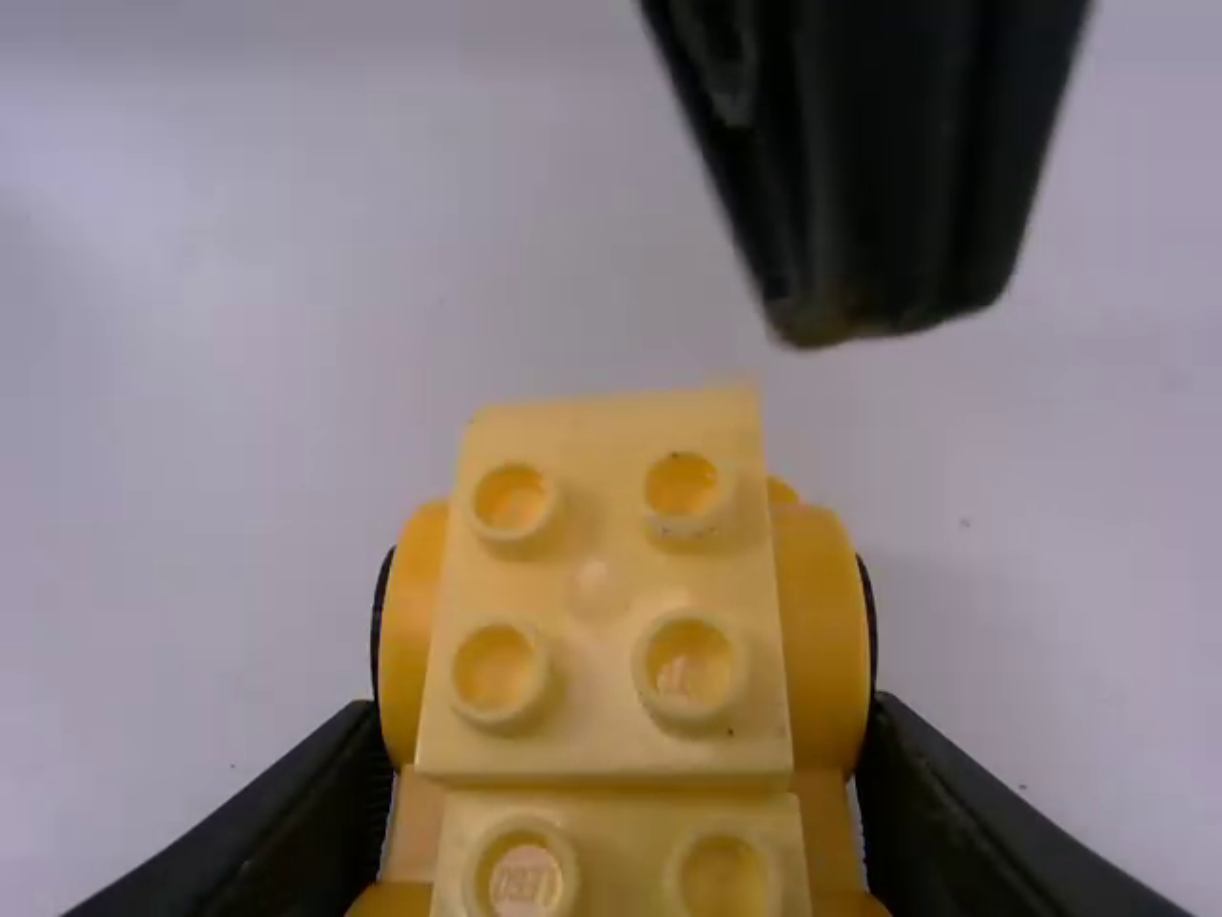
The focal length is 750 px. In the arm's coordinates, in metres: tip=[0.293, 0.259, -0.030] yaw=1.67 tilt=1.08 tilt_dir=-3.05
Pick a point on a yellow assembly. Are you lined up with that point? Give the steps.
Yellow assembly: pixel (596, 593)
Spot straight below the gripper: (618, 742)
Error right in the image: about -0.002 m
Error up in the image: about 0.005 m
Image right, in the arm's axes = (cos(yaw), sin(yaw)) = (cos(1.67), sin(1.67)) = (-0.099, 0.995)
Image up, in the arm's axes = (-sin(yaw), cos(yaw)) = (-0.995, -0.099)
Move = error right * image right + error up * image up = -0.002 * (-0.099, 0.995) + 0.005 * (-0.995, -0.099) = (-0.005, -0.002) m
Goal = tip + move = (0.293, 0.259) + (-0.005, -0.002) = (0.288, 0.257) m
Distance to move = sqrt((-0.005)^2 + (-0.002)^2) = 0.005 m
Lined up (within 0.02 m)? 0.005 < 0.02, so yes
